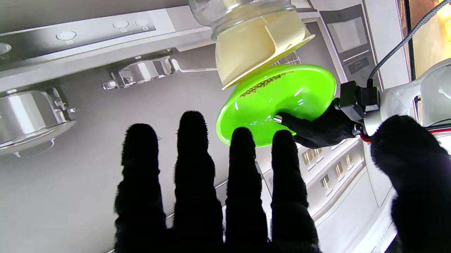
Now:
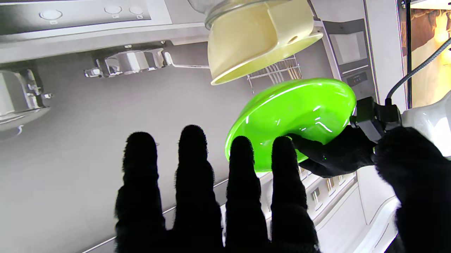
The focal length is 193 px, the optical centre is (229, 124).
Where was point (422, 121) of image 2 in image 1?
moved
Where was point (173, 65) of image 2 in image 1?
[181, 70]
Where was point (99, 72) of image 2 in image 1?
[115, 84]
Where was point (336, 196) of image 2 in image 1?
[346, 181]
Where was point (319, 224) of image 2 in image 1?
[330, 210]
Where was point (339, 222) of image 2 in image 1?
[350, 206]
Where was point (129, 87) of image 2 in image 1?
[143, 95]
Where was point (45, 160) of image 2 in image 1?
[76, 167]
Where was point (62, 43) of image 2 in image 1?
[79, 61]
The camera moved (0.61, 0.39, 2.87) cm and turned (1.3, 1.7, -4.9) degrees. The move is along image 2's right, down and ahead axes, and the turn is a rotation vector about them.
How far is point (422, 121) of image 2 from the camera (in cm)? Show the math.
Same point in image 1: it moved, so can't triangulate
Depth ≈ 22.6 cm
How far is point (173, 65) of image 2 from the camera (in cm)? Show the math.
Same point in image 1: (181, 70)
Lens distortion: small
Corrected for the turn = (181, 70) rotated by (-1.3, -1.7, 4.9) degrees = (180, 70)
Parallax in x = 180 − 173 = 7 px, too small to triangulate
Depth ≈ 42.4 cm
